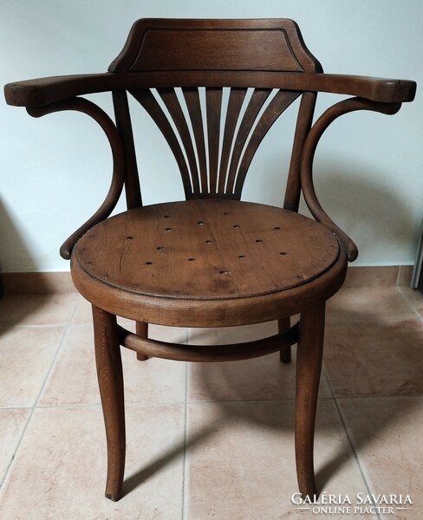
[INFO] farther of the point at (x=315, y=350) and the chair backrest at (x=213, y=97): The chair backrest at (x=213, y=97)
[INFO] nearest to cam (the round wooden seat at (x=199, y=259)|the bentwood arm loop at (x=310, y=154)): The round wooden seat
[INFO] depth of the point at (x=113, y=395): 1.21 m
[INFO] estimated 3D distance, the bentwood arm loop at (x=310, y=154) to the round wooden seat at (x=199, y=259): 0.32 m
